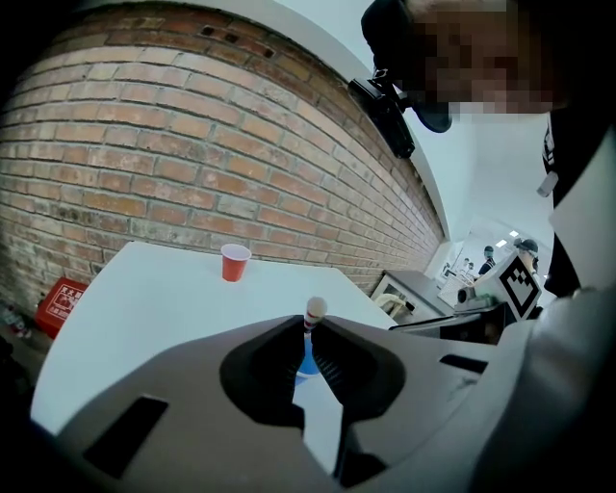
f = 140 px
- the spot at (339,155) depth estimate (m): 0.506
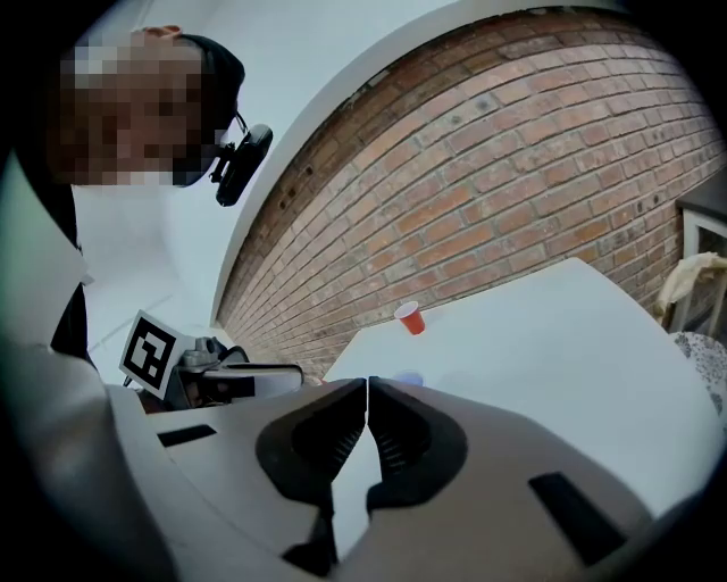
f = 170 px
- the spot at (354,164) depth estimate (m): 0.487
